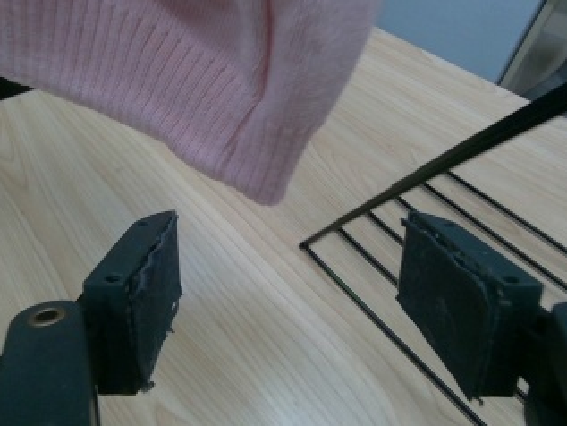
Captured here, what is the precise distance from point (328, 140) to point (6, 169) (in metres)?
0.286

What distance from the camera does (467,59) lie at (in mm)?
1380

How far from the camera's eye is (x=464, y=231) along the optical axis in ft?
0.305

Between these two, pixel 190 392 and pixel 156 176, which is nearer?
pixel 190 392

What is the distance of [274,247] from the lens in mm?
285

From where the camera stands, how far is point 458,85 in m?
0.453

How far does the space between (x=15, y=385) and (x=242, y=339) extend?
7.77 inches

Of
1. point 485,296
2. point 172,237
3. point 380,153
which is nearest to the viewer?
point 485,296

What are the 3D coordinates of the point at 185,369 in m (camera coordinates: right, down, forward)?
(-0.058, 0.092, 0.223)

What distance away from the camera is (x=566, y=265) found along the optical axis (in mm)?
295

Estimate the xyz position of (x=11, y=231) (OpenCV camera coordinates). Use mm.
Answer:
(-203, 14, 274)

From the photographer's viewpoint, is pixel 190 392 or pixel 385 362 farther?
pixel 385 362

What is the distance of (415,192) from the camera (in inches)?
13.07

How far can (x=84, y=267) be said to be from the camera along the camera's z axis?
0.855 ft

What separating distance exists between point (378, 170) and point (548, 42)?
4.462 ft

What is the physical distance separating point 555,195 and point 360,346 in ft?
0.756

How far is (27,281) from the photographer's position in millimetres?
249

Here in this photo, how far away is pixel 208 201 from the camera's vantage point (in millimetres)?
310

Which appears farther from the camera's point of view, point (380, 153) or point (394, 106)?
point (394, 106)

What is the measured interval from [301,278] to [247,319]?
4.8 cm

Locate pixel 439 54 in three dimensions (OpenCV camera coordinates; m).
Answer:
(0.560, -0.573, 1.441)

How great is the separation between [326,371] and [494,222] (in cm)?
18.8

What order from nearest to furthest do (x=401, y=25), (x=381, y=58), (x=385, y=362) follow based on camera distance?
(x=385, y=362) < (x=381, y=58) < (x=401, y=25)
